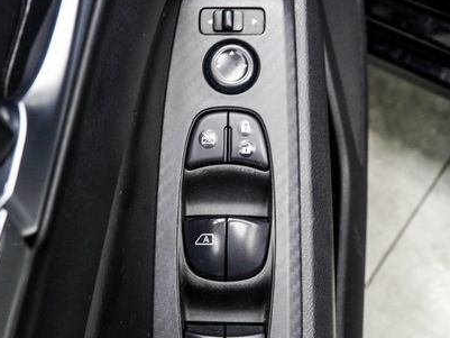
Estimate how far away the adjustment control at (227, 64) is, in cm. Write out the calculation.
Edge pixels: (203, 67), (258, 67)
Physical size ≈ 3.1 cm
Size in the image = 258 - 203 = 55 px
Focal length ≈ 720 px
Depth = focal length * physical size / size in the image = 720 * 3.1 / 55 = 40.6 cm
